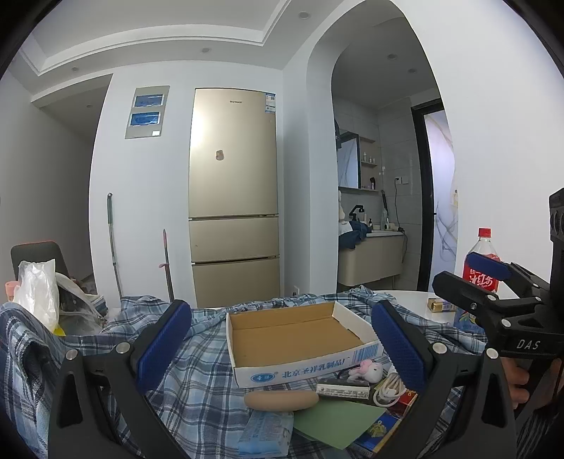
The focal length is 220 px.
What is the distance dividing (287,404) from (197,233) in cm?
108.0

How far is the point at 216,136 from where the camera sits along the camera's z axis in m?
1.101

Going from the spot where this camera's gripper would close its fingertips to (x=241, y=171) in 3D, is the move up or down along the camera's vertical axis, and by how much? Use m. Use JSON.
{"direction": "up", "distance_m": 0.414}

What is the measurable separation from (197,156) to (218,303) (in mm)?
843

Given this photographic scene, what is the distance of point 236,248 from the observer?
1212mm

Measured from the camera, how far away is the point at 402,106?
1794 millimetres

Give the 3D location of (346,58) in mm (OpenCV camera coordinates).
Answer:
(550, -1532, 1307)

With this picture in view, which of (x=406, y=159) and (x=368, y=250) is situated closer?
(x=368, y=250)

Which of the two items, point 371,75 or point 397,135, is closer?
point 371,75

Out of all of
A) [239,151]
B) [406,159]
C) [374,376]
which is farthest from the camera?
[406,159]

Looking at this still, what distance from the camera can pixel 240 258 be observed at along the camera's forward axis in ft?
4.017

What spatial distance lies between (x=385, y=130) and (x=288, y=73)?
1278 mm

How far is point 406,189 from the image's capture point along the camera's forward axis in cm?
195.7

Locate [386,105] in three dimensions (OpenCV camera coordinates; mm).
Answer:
(1232, -1560, 1979)

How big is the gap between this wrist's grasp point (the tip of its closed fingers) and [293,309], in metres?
0.332

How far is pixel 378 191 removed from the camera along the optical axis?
2.186m

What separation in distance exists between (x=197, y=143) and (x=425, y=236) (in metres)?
2.073

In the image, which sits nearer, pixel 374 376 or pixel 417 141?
pixel 374 376

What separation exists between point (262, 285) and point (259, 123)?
99.0cm

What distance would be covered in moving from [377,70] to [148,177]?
2181 millimetres

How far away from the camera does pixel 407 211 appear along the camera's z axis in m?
1.966

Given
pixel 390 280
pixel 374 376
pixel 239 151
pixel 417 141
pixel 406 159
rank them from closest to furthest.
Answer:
pixel 374 376 → pixel 239 151 → pixel 417 141 → pixel 406 159 → pixel 390 280

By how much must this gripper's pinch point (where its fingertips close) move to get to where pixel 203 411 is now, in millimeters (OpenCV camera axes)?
(-94, 172, 55)

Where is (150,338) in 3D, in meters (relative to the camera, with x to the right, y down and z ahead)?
(-0.053, 0.040, 0.069)

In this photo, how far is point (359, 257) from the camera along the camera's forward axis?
1.610 metres

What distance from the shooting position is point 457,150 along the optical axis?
0.484m

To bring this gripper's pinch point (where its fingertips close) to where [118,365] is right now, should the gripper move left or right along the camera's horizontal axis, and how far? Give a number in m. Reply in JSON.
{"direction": "left", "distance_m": 0.057}
